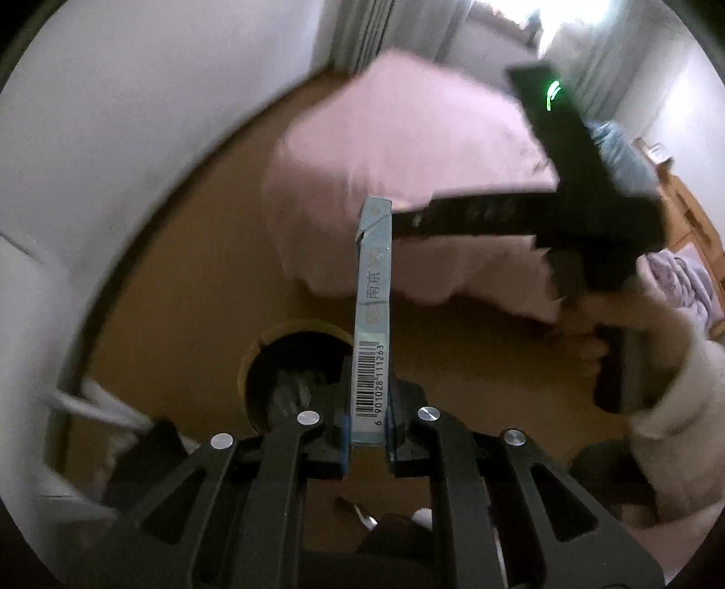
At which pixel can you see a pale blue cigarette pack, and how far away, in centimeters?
[372,317], 10.5 centimeters

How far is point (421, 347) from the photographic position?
79.7cm

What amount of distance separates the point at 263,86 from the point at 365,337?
1.58 m

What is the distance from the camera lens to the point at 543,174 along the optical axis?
80.8cm

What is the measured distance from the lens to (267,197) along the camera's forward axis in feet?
1.57

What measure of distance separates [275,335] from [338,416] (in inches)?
16.73

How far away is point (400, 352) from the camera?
0.77 m

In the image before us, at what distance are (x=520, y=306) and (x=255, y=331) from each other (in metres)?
0.71

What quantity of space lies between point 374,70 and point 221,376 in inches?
52.63

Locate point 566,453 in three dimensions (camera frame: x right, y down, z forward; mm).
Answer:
(764, 591, 704)

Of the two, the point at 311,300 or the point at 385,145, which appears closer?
the point at 385,145

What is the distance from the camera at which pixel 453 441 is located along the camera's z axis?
67 mm

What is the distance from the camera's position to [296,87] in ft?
4.86

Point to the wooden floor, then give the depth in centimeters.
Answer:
(190, 281), 72.5 centimeters

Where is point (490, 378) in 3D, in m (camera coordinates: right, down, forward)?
(0.410, 0.264, 0.797)

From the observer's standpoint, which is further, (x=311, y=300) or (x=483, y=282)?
(x=311, y=300)

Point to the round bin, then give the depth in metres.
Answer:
[290, 363], 0.585 metres

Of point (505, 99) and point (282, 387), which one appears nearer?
point (282, 387)

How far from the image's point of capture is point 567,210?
0.293ft

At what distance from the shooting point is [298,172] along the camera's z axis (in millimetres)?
454
